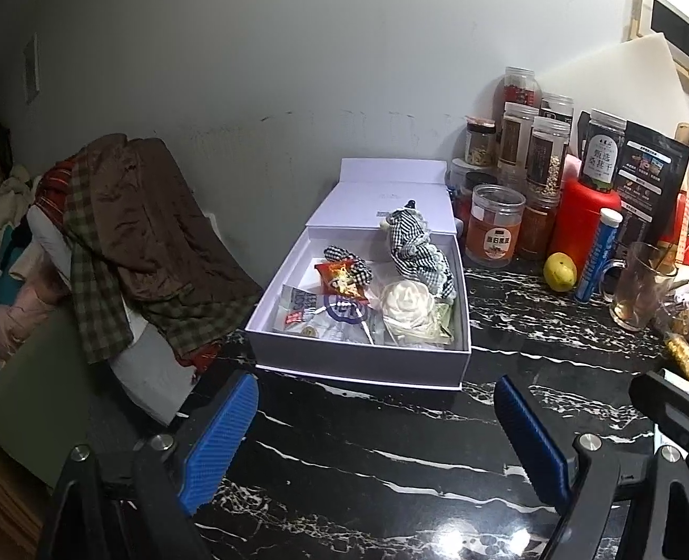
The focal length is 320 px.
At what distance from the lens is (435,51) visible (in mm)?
496

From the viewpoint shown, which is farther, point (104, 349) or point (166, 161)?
point (166, 161)

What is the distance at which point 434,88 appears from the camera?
0.543 m

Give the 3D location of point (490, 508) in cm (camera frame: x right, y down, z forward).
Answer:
(11.7, 19.2, 20.1)

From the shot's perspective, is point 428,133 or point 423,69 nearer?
point 423,69

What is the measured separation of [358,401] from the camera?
306 millimetres

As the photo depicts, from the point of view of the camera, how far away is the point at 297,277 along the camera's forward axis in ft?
1.489

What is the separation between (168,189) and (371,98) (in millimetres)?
578

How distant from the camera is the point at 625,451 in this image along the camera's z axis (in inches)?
7.90

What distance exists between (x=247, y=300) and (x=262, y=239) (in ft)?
0.592

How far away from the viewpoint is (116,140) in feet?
2.059

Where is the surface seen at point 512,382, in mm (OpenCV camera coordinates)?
(57, 35, 96)

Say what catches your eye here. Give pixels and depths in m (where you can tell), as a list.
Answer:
- blue tube (598, 255): 0.338 m
- lemon (560, 272): 0.387 m
- black marble counter (374, 481): 0.237 m
- red canister (582, 228): 0.376 m
- glass mug (638, 286)
- open white box (358, 371): 0.317 m

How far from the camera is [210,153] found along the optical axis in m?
0.798

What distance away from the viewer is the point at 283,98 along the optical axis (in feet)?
2.145

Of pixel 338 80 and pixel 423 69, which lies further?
pixel 338 80

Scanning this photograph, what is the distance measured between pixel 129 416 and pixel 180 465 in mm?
1171

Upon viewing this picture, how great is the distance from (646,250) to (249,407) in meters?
0.525
